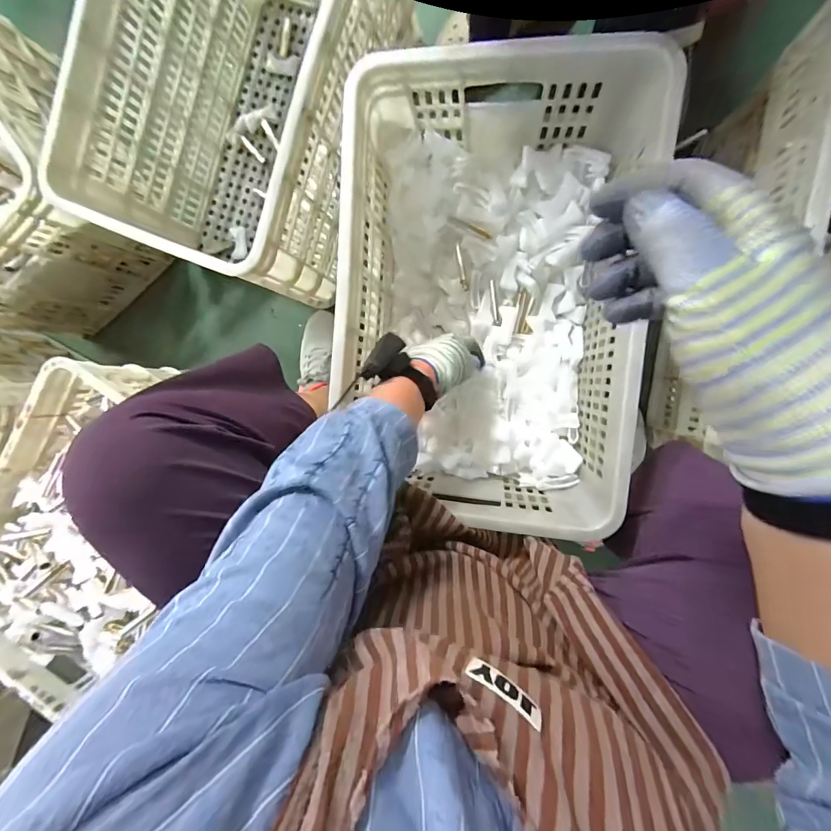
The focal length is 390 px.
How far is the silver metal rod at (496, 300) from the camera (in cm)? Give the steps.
Opposite edges: (492, 280), (498, 326)
Physical size ≈ 7.6 cm
Apparent size = sqrt((498 - 492)^2 + (326 - 280)^2) = 46 px
Distance = focal length * physical size / apparent size = 390 * 7.6 / 46 = 64.4 cm
